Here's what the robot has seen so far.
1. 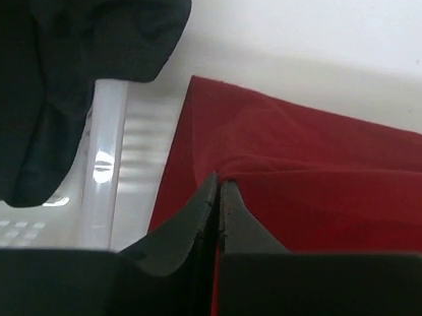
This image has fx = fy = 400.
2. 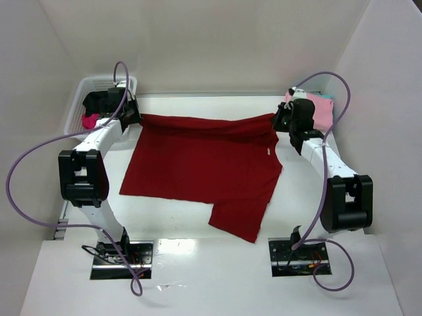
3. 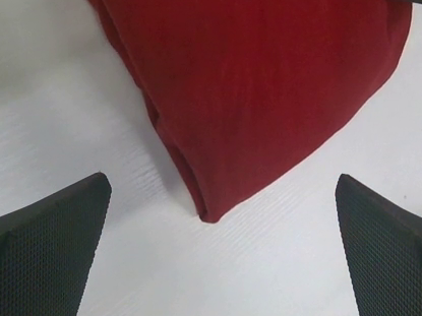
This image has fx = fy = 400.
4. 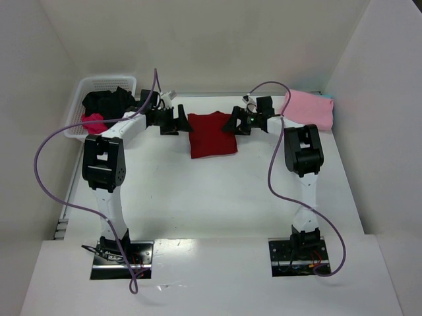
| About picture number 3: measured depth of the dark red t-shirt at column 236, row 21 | 20.2 cm |
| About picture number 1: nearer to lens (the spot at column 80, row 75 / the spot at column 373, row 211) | the spot at column 80, row 75 |
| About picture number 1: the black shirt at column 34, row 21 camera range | 21.7 cm |
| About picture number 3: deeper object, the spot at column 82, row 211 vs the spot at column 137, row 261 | the spot at column 137, row 261 |
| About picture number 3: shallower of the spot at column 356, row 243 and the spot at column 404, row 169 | the spot at column 356, row 243 |
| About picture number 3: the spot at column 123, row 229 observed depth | 23.4 cm |
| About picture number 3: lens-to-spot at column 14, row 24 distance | 17.8 cm |
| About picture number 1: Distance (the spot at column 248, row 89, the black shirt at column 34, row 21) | 14.1 cm |
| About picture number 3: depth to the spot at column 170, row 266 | 25.8 cm |
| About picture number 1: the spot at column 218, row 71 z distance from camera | 28.0 cm |
